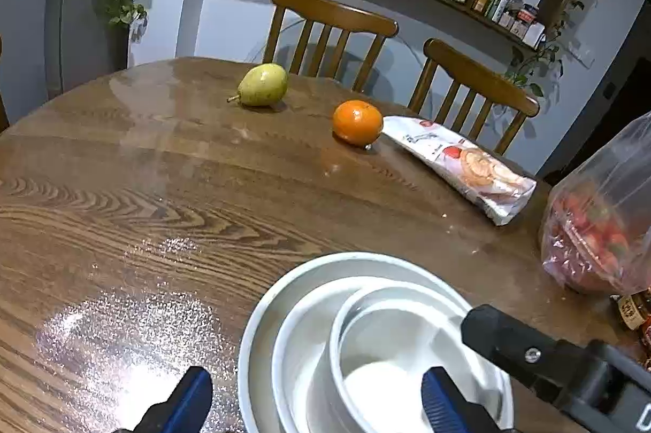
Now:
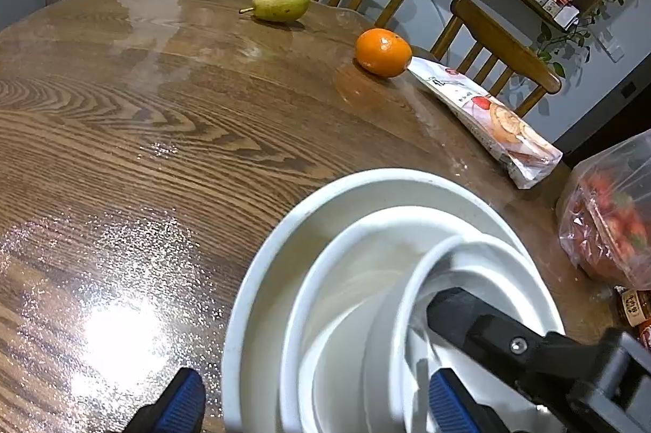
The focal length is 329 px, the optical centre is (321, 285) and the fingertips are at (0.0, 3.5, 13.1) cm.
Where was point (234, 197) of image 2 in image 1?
[241, 279]
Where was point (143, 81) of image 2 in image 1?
[154, 181]
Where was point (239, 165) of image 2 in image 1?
[242, 251]
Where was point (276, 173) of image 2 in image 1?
[272, 255]
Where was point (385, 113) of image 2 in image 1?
[362, 183]
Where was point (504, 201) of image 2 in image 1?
[482, 242]
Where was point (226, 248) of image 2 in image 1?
[238, 319]
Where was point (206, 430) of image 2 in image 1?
out of view
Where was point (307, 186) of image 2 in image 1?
[298, 262]
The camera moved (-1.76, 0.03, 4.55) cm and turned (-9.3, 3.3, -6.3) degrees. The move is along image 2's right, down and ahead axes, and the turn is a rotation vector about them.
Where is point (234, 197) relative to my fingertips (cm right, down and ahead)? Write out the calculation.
Same point in image 1: (241, 279)
Lens distortion: too large to triangulate
Estimated depth ≈ 15.9 cm
Right of the camera ≈ -4.4 cm
Down from the camera ≈ -4.5 cm
From the fingertips = (right, down, depth) - fingertips = (-4.4, -4.5, 15.9) - (0.0, 3.5, 13.1) = (-4.4, -8.0, 2.8) cm
Between the fingers? no
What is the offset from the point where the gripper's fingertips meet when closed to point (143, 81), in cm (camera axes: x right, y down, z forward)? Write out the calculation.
Same point in image 1: (154, 181)
Lens distortion: too large to triangulate
Estimated depth ≈ 16.9 cm
Right of the camera ≈ -12.3 cm
Down from the camera ≈ -14.1 cm
From the fingertips = (right, down, depth) - fingertips = (-12.3, -14.1, 16.9) - (0.0, 3.5, 13.1) = (-12.3, -17.6, 3.8) cm
Between the fingers? no
